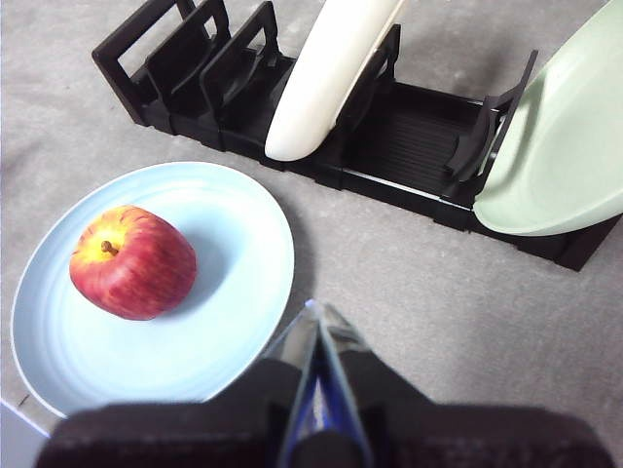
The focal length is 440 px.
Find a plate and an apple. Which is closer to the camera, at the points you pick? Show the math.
Plate: pixel (213, 331), depth ≈ 29.9 cm
Apple: pixel (133, 262), depth ≈ 26.1 cm
Depths: 26.1 < 29.9
Closer to the camera: apple
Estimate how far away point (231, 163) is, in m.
0.385
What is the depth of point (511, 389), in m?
0.262
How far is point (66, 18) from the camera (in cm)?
54.0
